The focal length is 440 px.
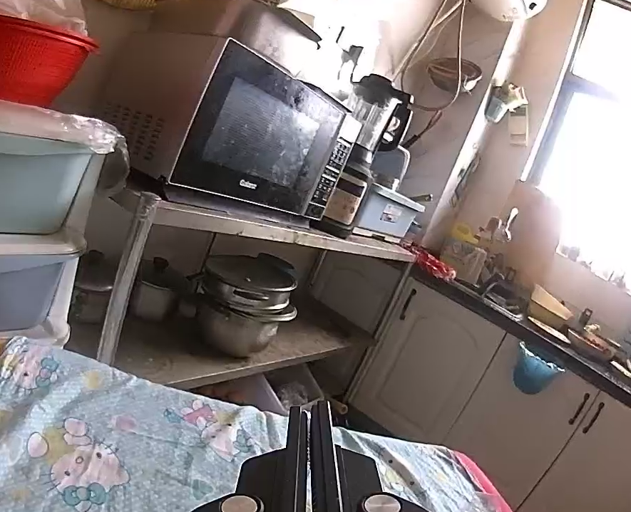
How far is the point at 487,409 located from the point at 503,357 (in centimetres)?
19.3

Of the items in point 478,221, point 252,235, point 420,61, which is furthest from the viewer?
point 478,221

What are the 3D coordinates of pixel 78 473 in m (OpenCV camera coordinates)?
(-0.234, 0.206, 0.346)

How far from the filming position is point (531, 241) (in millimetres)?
1849

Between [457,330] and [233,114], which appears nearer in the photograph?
[233,114]

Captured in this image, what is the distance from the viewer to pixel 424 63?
5.709ft

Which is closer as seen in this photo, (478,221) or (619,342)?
(619,342)

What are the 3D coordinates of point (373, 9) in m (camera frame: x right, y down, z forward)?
(0.209, -0.890, 1.391)

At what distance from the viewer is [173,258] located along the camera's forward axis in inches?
46.03

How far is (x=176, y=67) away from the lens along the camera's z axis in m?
0.663

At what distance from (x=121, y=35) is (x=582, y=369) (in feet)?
5.301

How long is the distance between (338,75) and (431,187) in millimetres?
688

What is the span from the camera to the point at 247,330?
0.988 meters

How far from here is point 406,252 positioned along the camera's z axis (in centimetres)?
154.5

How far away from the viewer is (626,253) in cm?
170.1

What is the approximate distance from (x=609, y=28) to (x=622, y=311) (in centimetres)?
156.4

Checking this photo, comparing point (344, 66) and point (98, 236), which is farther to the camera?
point (344, 66)

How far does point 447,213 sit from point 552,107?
83.4 cm

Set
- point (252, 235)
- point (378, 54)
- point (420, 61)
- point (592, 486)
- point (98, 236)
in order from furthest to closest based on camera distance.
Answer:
point (420, 61) > point (378, 54) > point (592, 486) > point (98, 236) > point (252, 235)

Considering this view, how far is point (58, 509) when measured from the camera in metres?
0.292

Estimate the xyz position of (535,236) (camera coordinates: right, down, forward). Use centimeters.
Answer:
(100.5, -11.5, 184.7)

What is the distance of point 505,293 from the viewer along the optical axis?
178.4 cm

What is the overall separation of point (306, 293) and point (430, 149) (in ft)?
2.705
